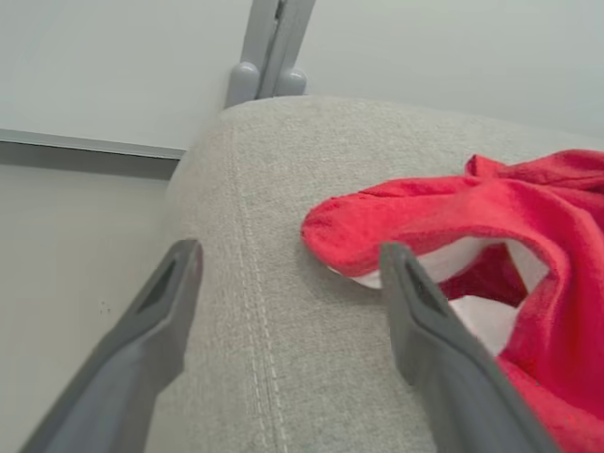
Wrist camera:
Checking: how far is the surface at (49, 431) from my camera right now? 6.1 centimeters
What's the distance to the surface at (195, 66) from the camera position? 58.0 centimeters
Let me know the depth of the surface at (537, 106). 75.1 centimeters
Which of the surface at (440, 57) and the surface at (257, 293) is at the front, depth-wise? The surface at (257, 293)
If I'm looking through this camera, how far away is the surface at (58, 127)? 59.9 centimeters
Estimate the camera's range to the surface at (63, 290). 53.8 centimeters
